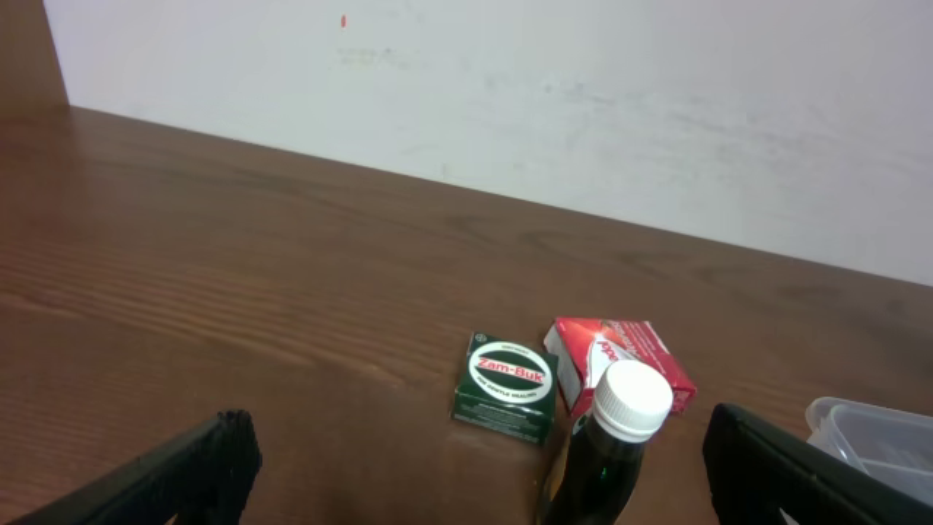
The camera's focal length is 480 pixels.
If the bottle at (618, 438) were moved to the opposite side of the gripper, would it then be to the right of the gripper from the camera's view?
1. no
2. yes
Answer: 1.
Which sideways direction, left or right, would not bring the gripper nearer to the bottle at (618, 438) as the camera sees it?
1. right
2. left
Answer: 2.
